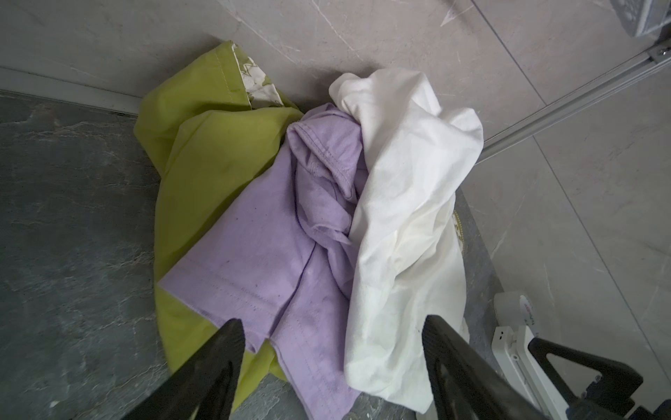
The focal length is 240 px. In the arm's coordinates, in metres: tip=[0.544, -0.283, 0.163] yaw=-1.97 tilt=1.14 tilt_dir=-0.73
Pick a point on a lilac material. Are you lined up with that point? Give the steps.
Lilac material: at (266, 270)
Where the gripper would land if it went straight down: (252, 347)
Offset right in the image ≈ -0.002 m
Offset up in the image ≈ 0.046 m
Image right, in the arm's axes = (cos(yaw), sin(yaw)) = (cos(-1.97), sin(-1.97)) = (-0.389, -0.921)
Image up, in the arm's axes = (-sin(yaw), cos(yaw)) = (0.921, -0.389)
Move = offset right × image right + offset up × image up = -0.002 × (-0.389, -0.921) + 0.046 × (0.921, -0.389) = (0.043, -0.016) m
Target = tip + move = (0.544, -0.283) + (0.043, -0.016) = (0.587, -0.299) m
Length of the move = √(0.043² + (-0.016)²) = 0.046 m
Lined up (within 0.02 m)? 0.046 ≥ 0.02, so no
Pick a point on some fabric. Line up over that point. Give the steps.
Fabric: at (210, 143)
Where the gripper would land if it went straight down: (252, 347)
Offset right in the image ≈ -0.063 m
Offset up in the image ≈ 0.118 m
Image right, in the arm's axes = (cos(yaw), sin(yaw)) = (cos(-1.97), sin(-1.97)) = (-0.389, -0.921)
Image up, in the arm's axes = (-sin(yaw), cos(yaw)) = (0.921, -0.389)
Move = offset right × image right + offset up × image up = -0.063 × (-0.389, -0.921) + 0.118 × (0.921, -0.389) = (0.133, 0.012) m
Target = tip + move = (0.544, -0.283) + (0.133, 0.012) = (0.677, -0.271) m
Length of the move = √(0.133² + 0.012²) = 0.134 m
Already lined up (within 0.02 m)? 0.134 ≥ 0.02, so no
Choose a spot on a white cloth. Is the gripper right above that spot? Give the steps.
White cloth: at (423, 143)
Where the gripper would land if it went straight down: (252, 347)
Offset right in the image ≈ 0.090 m
Offset up in the image ≈ 0.144 m
Image right, in the arm's axes = (cos(yaw), sin(yaw)) = (cos(-1.97), sin(-1.97)) = (-0.389, -0.921)
Image up, in the arm's axes = (-sin(yaw), cos(yaw)) = (0.921, -0.389)
Move = offset right × image right + offset up × image up = 0.090 × (-0.389, -0.921) + 0.144 × (0.921, -0.389) = (0.098, -0.139) m
Target = tip + move = (0.544, -0.283) + (0.098, -0.139) = (0.642, -0.422) m
Length of the move = √(0.098² + (-0.139)²) = 0.170 m
Lined up (within 0.02 m)? 0.170 ≥ 0.02, so no
